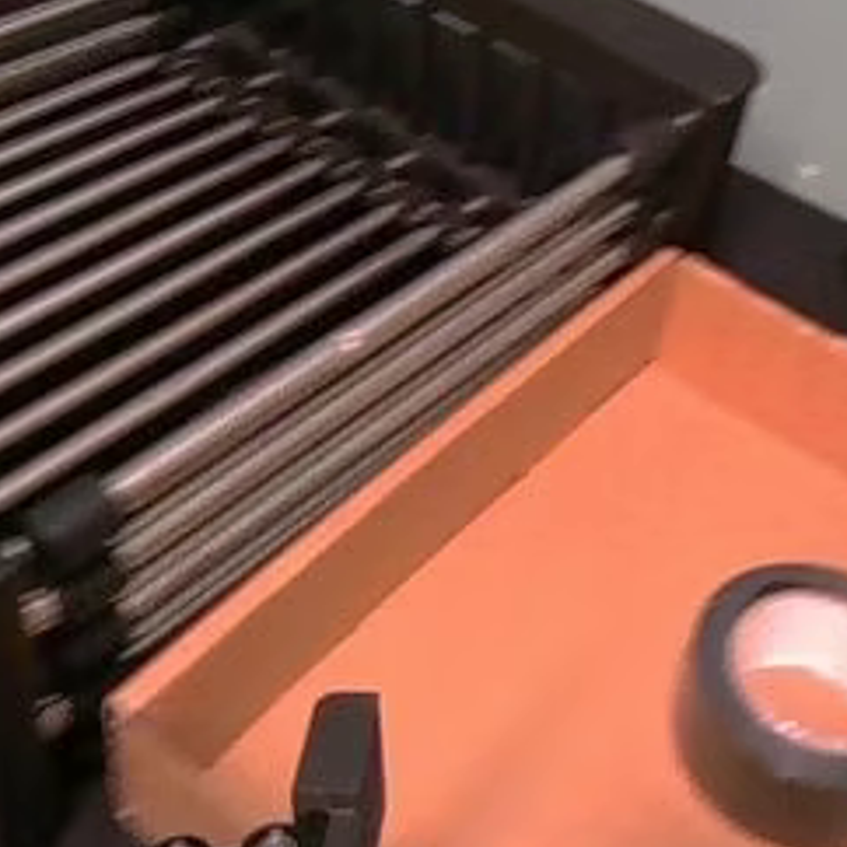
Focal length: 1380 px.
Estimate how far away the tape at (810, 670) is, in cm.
30.5
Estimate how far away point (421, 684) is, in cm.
31.1
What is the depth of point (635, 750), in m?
0.306
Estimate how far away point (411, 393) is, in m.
0.317
